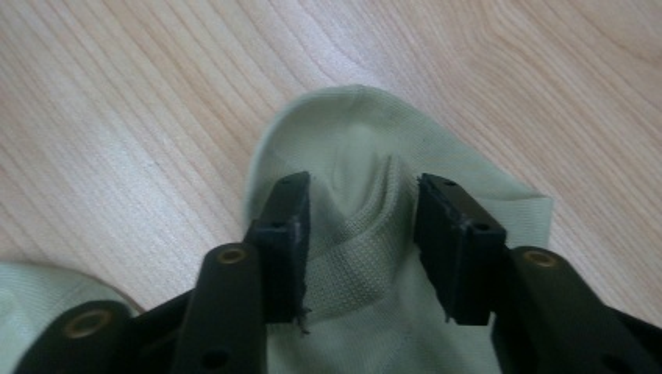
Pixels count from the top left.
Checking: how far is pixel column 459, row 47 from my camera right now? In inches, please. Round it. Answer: 5 inches
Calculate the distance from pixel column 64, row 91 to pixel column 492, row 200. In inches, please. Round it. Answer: 6 inches
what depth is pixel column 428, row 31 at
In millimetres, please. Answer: 123 millimetres
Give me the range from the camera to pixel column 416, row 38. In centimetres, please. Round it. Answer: 12 centimetres
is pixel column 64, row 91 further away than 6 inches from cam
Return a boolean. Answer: false
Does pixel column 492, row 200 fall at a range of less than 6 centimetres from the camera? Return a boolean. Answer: false
